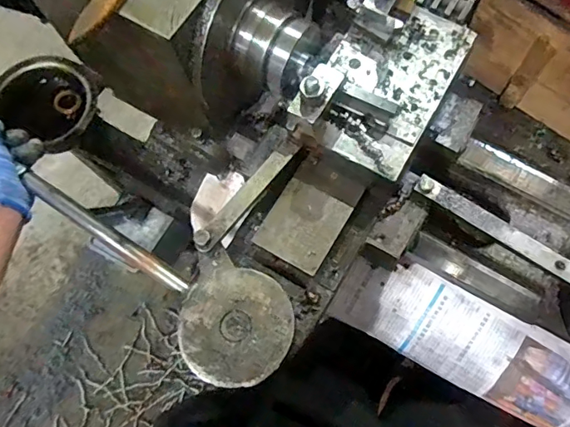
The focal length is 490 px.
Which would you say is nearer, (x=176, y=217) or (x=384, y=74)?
(x=384, y=74)

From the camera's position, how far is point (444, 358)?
1.808 feet

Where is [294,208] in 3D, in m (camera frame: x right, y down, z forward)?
(0.012, -0.004, 0.465)

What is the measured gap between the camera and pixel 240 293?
434 millimetres

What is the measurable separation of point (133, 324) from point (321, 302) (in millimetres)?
987

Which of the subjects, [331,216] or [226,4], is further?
[331,216]

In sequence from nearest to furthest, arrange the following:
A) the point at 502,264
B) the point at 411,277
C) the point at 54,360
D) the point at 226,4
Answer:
the point at 226,4
the point at 502,264
the point at 411,277
the point at 54,360

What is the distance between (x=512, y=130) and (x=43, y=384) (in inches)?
49.10

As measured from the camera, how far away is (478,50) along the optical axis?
0.615m

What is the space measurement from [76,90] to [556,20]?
59.1 cm

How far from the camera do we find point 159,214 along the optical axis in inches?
27.93

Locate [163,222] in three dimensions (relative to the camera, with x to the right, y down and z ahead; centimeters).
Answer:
(-16.7, 1.3, 70.6)

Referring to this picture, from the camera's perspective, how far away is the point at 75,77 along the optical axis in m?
0.670

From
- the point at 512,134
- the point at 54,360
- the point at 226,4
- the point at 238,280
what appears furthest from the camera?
the point at 54,360

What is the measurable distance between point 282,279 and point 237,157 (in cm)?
15.5

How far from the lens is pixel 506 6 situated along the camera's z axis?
532 mm

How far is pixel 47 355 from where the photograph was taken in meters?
1.318

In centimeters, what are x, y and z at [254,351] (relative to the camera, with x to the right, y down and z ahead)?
(-2.4, 11.7, 41.4)

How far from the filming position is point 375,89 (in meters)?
0.455

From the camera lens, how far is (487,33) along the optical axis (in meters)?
0.580

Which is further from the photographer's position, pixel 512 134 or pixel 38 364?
pixel 38 364

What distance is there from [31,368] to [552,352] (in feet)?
4.131

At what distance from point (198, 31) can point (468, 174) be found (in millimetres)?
313
